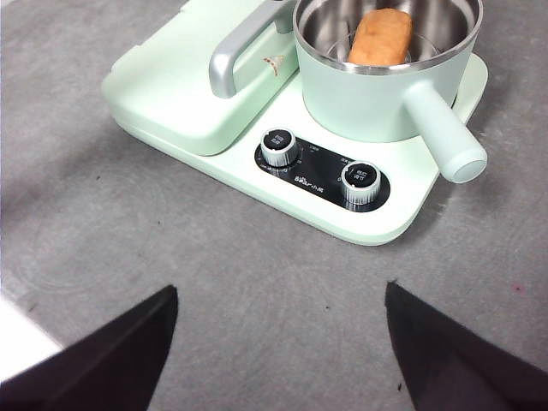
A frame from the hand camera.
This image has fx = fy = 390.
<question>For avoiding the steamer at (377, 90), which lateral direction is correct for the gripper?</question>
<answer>Left.</answer>
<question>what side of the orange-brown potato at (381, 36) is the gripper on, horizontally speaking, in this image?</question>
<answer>Left.</answer>
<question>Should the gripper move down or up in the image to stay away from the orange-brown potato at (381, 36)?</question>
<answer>Down.</answer>
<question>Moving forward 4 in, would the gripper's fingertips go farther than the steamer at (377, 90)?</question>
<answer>No.</answer>
